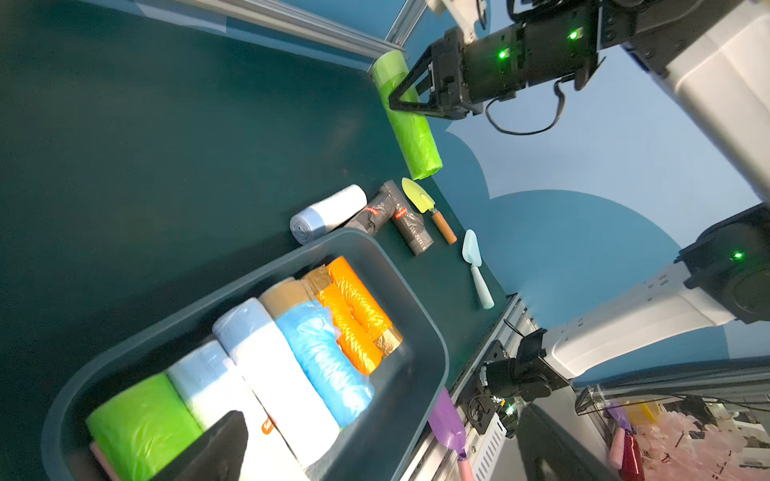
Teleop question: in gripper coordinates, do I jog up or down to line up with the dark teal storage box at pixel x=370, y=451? Down
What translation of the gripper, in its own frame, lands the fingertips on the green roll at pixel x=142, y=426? 6.2 inches to the left, 3.3 inches down, 2.0 inches forward
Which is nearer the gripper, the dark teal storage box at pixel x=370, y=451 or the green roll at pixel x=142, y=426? The green roll
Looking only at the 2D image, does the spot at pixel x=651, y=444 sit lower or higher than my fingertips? Lower
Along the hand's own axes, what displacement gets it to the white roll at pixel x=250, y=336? 4.5 inches to the left, 3.0 inches down, 4.8 inches forward
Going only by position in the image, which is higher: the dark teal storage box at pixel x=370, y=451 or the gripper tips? The gripper tips
